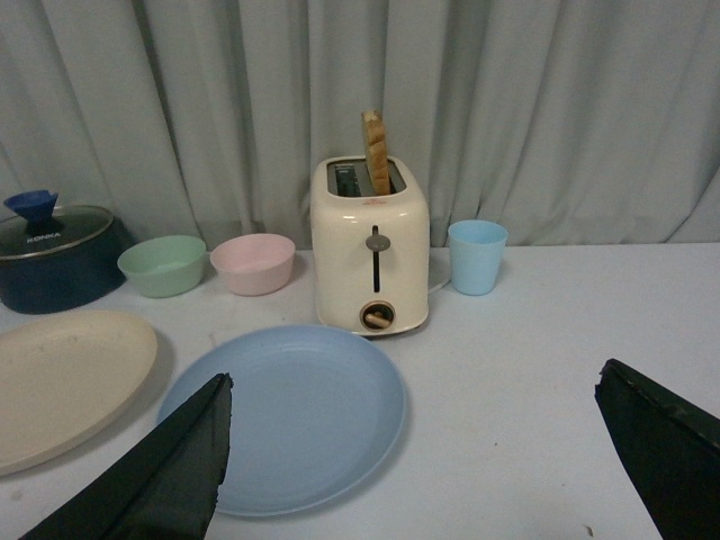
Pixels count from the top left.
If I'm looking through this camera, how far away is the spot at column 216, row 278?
661 millimeters

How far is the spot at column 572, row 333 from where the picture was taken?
536 millimeters

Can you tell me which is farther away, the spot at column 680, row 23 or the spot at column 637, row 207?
the spot at column 637, row 207

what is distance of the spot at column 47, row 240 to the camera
572 millimeters

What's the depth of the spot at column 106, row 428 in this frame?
421 millimeters

